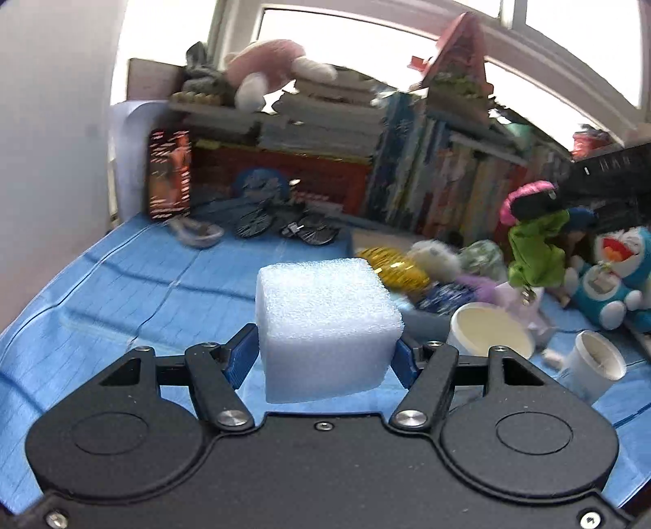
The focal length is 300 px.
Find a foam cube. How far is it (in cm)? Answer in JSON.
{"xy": [325, 325], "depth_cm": 11.2}
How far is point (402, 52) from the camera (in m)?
0.637
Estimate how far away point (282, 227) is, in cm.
51.2
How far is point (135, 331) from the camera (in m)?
0.244
